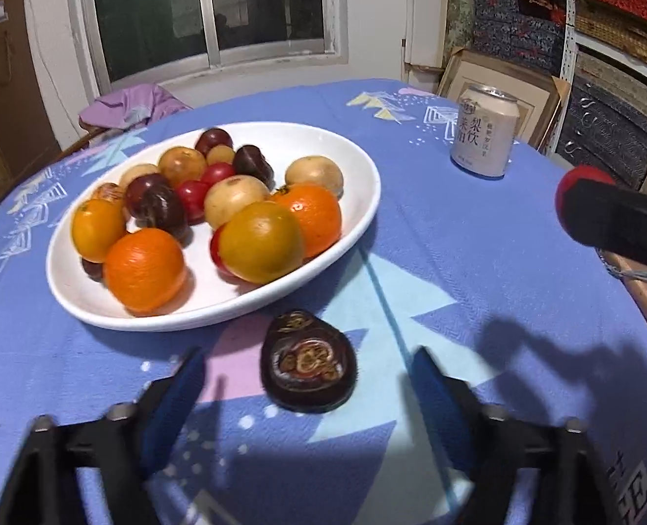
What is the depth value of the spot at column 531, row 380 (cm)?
I'd say 12.5 cm.

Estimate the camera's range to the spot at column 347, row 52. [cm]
I'd say 112.6 cm.

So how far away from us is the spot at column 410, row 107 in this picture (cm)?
Roughly 41.7 cm from the viewpoint.

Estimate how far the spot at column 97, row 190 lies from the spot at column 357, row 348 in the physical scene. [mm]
Looks like 232 mm.

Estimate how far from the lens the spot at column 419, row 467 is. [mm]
103 mm, roughly.

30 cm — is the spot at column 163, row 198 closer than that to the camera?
yep

